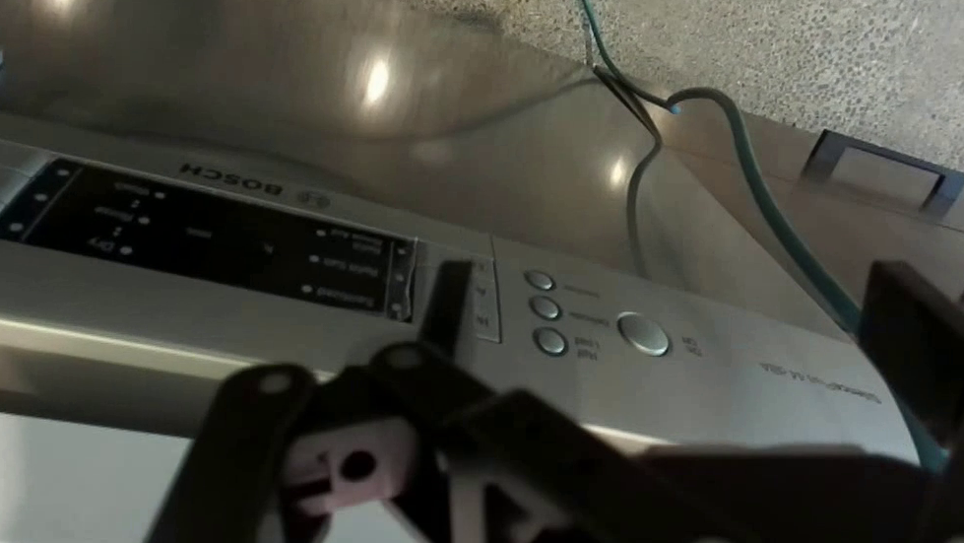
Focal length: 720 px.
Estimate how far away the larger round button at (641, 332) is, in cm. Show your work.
True size ≈ 2.2 cm
Edge pixels: (618, 317), (668, 350)
Apparent size = √((668 - 618)² + (350 - 317)²) = 60 px
Distance = focal length × true size / apparent size = 720 × 2.2 / 60 = 26.4 cm
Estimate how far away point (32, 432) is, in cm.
17.2
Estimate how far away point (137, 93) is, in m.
0.347
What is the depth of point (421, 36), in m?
0.733
